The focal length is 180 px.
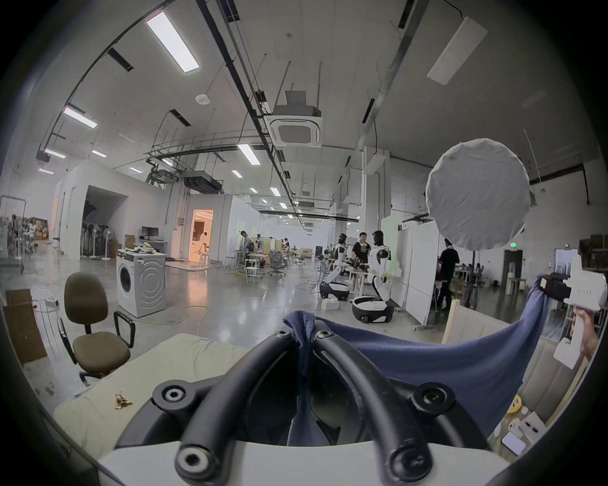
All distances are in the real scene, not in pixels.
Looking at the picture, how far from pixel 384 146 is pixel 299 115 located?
4.438 metres

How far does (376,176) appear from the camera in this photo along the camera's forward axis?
596.2 centimetres

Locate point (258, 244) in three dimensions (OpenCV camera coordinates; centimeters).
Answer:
(-166.9, 3.2, 649.4)

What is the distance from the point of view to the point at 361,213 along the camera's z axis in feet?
20.039

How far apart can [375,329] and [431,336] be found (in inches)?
36.18

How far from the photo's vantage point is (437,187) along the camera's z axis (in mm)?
955

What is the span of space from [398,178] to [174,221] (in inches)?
361.04

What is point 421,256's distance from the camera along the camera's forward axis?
112.57 inches

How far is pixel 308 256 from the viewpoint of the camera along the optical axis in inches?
281.90

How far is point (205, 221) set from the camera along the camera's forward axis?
6734 millimetres

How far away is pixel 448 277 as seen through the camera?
3146 millimetres

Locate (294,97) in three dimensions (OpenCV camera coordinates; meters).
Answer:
(-0.263, -3.992, 3.871)

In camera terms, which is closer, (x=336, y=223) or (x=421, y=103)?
(x=421, y=103)

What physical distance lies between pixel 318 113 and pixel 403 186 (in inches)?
208.35

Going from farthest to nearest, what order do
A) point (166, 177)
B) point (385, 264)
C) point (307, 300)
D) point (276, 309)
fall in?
point (166, 177) → point (307, 300) → point (276, 309) → point (385, 264)

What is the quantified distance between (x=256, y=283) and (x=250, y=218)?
3.478 meters

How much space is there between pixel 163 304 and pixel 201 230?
5.317 metres

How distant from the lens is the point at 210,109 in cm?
416.3

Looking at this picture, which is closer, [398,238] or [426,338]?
[426,338]

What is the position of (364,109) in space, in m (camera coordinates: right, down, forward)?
(1.746, -3.860, 4.068)

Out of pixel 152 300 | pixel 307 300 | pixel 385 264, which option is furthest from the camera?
pixel 307 300

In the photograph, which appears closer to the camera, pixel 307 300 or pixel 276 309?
pixel 276 309

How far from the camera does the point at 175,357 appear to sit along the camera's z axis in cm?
71.3
